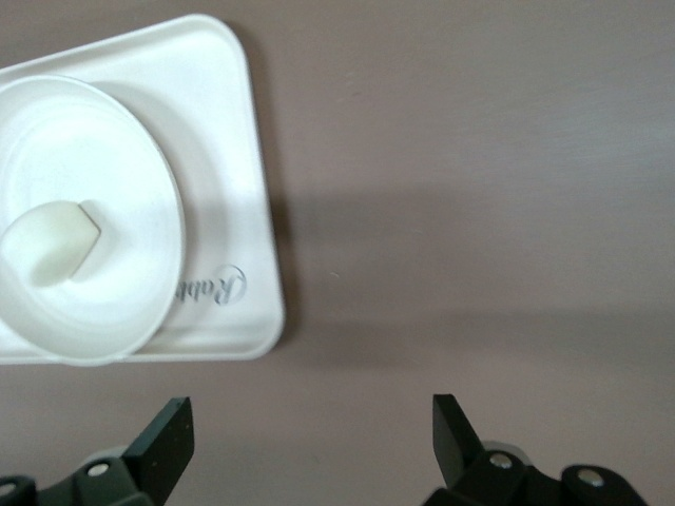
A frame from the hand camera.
Compute the norm of the vector from the surface at (57, 469) to the surface at (82, 436).
About 48 mm.
Looking at this photo, what's the depth of the surface at (394, 485)?
Somewhere near 283 mm.
Is the surface at (57, 469) at less than 500 mm from the camera? True or false?
True.
